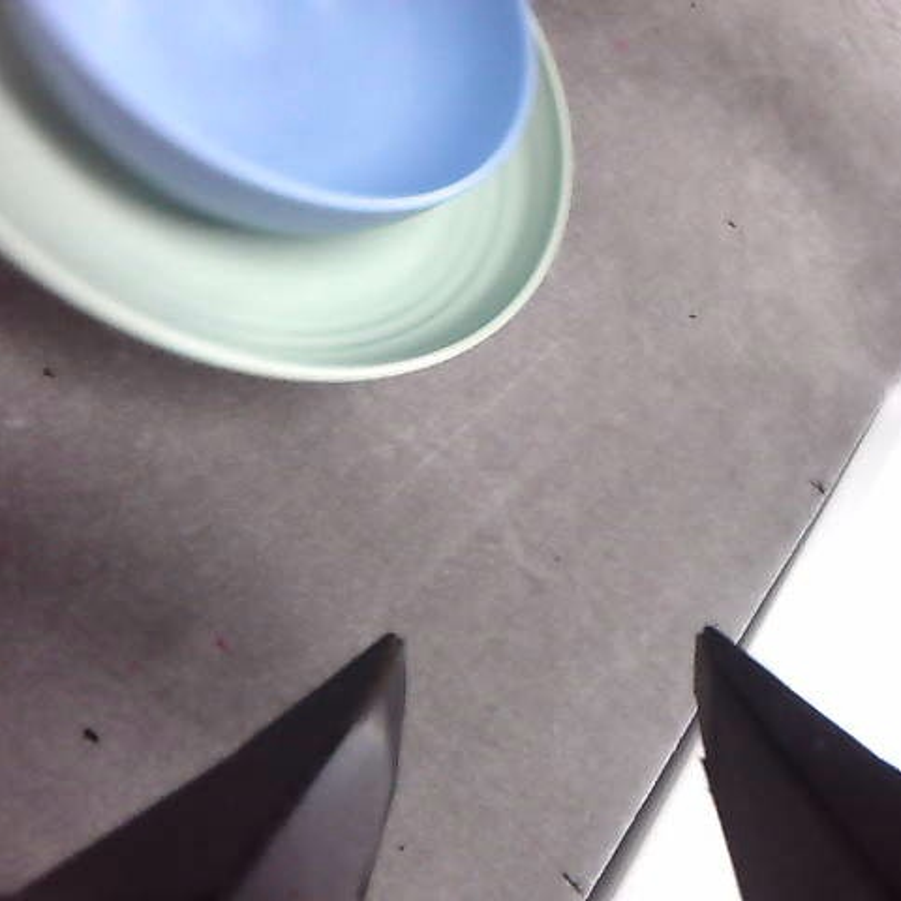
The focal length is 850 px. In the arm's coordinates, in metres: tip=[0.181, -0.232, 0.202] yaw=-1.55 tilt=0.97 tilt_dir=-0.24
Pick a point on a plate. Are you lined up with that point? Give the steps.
Plate: pixel (372, 303)
Where the gripper would land if lowered vertically: (351, 840)
Error right in the image ≈ -0.021 m (as if seen from straight overhead; perspective puts the point's pixel right of the landing spot)
Error up in the image ≈ 0.179 m
Image right, in the arm's axes = (cos(yaw), sin(yaw)) = (cos(-1.55), sin(-1.55)) = (0.021, -1.000)
Image up, in the arm's axes = (-sin(yaw), cos(yaw)) = (1.000, 0.021)
Move = error right · image right + error up · image up = -0.021 · (0.021, -1.000) + 0.179 · (1.000, 0.021) = (0.179, 0.025) m
Target = tip + move = (0.181, -0.232) + (0.179, 0.025) = (0.360, -0.207) m
Length of the move = √(0.179² + 0.025²) = 0.181 m
Lined up (within 0.02 m)? 0.181 ≥ 0.02, so no
